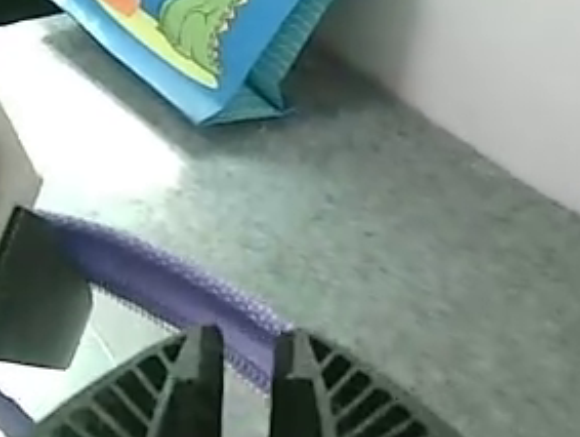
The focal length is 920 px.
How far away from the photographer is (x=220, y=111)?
22.83 inches

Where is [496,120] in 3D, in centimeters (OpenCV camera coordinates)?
(13.8, -6.6, 61.2)

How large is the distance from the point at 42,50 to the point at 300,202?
0.228m

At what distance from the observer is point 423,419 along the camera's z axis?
107 millimetres

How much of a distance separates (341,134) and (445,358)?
0.191 metres

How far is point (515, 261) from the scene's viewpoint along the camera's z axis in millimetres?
511

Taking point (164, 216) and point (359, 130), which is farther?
point (359, 130)

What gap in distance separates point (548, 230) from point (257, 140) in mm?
183

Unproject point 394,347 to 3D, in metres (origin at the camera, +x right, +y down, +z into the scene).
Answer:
(0.051, 0.063, 0.452)

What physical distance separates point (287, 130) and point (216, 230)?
0.113 m

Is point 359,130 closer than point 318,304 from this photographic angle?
No

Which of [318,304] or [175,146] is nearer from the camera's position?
[318,304]

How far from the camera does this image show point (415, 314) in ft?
1.541

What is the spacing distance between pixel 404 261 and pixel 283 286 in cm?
7.1

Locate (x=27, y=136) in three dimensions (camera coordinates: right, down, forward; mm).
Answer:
(-156, -49, 551)

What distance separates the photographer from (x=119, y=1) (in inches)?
25.87

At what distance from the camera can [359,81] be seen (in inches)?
25.42

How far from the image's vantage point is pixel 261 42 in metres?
0.589

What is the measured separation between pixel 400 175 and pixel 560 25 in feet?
0.431

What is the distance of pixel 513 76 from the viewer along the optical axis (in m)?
0.590

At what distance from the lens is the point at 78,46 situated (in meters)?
0.640
